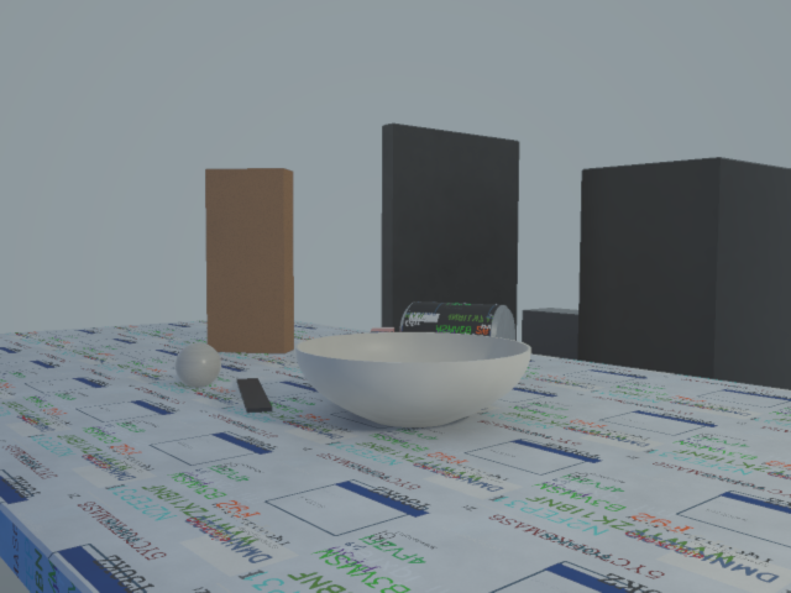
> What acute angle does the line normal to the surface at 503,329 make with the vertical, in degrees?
89°
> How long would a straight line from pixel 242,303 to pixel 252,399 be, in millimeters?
326 millimetres
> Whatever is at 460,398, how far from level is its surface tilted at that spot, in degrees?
48°
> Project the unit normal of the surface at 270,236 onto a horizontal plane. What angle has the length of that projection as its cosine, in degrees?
0°
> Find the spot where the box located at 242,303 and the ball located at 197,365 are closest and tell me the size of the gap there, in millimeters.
211 millimetres
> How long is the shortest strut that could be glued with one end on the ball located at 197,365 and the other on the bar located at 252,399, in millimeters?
20 millimetres
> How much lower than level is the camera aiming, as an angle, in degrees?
4°
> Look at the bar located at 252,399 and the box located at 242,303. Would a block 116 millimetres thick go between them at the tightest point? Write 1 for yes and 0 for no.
1
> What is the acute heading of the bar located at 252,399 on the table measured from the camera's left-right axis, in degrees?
75°
